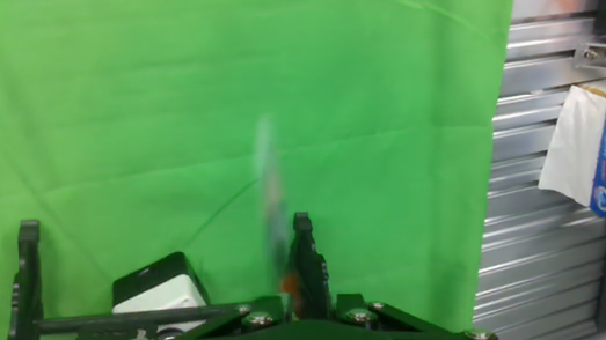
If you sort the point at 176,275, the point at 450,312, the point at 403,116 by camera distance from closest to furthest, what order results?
1. the point at 176,275
2. the point at 403,116
3. the point at 450,312

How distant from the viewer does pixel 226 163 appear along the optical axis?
1.567ft

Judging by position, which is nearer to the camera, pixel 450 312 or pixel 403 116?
pixel 403 116

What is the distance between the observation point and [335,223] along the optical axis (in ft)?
1.805

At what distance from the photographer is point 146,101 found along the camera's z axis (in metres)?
0.429

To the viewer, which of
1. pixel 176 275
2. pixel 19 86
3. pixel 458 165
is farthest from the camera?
pixel 458 165

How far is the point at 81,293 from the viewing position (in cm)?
49.2

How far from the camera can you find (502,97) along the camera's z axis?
21.64 inches

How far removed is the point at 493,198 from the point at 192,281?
13.93 inches

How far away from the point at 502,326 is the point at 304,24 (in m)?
0.528

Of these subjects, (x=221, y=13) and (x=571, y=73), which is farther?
(x=571, y=73)

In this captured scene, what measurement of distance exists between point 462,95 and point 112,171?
334 mm

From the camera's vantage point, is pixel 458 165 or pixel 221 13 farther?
pixel 458 165

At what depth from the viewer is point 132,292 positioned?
1.562 feet

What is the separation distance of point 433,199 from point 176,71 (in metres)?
0.308

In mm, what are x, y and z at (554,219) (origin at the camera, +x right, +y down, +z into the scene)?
(320, 63, 660)

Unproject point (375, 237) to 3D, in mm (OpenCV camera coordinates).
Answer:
(81, 75, 577)

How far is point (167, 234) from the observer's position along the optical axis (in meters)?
0.492

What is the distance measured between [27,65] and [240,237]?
9.40 inches

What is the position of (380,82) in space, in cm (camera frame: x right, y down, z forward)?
(7.3, -8.2, 48.8)

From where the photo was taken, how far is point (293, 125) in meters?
0.481

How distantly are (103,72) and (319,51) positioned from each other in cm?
17.6

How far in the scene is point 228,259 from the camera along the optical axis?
52.7 cm
